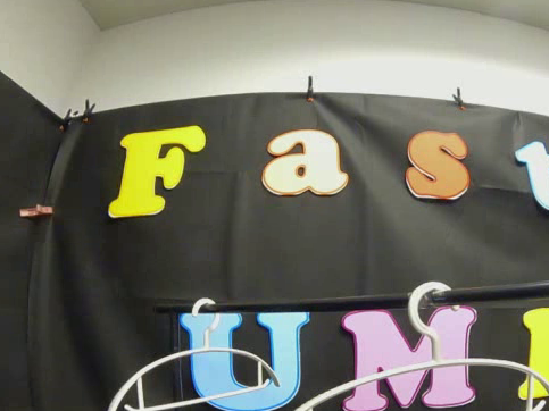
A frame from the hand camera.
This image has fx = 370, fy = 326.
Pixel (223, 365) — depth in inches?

31.9

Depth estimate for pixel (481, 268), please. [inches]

34.1

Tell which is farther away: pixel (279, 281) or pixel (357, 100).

pixel (357, 100)

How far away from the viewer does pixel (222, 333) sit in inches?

33.2

